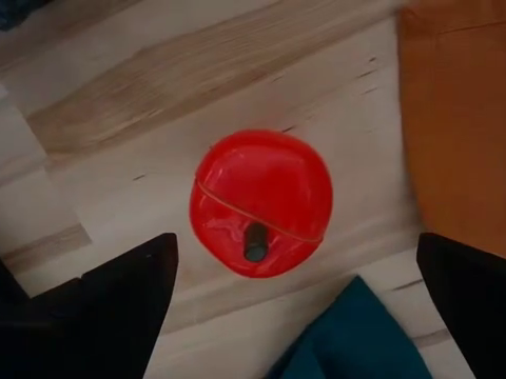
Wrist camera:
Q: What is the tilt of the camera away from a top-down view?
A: 18 deg
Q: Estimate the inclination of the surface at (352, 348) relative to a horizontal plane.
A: 31 deg
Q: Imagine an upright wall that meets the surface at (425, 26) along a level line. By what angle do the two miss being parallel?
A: 82 deg
